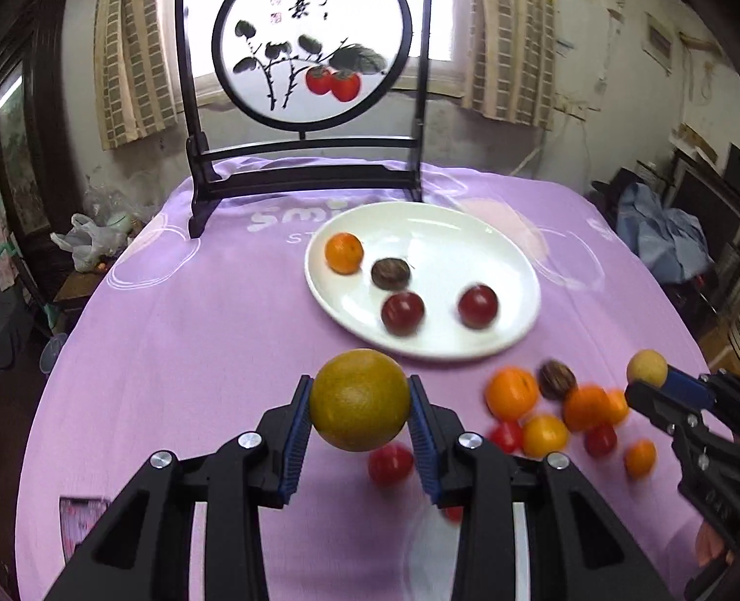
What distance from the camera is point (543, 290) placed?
1.098 feet

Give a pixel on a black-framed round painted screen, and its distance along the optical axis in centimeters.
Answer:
(310,58), 29.7 centimeters

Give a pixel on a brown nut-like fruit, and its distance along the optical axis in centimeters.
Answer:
(390, 273), 30.4 centimeters

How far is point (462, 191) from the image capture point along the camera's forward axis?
1.603ft

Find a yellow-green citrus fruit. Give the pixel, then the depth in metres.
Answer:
[359, 400], 0.095 metres

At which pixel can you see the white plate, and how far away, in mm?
(461, 233), 385 mm

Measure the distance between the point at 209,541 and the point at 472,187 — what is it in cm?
57.5

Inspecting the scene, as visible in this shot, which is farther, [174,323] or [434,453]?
[174,323]

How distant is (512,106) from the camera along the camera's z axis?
698 millimetres

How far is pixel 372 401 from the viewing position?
3.74 inches

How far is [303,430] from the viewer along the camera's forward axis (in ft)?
0.294

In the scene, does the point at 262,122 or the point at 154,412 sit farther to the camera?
the point at 262,122

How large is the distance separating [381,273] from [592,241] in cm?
40.1

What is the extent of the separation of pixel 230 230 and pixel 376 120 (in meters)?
0.769

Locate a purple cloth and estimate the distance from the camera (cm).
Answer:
(193, 331), 26.5 cm

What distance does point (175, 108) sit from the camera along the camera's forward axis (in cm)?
72.0

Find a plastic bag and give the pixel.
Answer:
(90, 238)

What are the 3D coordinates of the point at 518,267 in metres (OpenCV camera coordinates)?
(0.178, -0.040, 0.327)

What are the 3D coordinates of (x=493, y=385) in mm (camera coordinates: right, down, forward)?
(97, 66, 215)

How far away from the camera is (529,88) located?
675 mm

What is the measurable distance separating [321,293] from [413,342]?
9.5 cm

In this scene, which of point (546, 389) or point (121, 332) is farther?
point (121, 332)

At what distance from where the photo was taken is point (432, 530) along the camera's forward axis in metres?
0.159
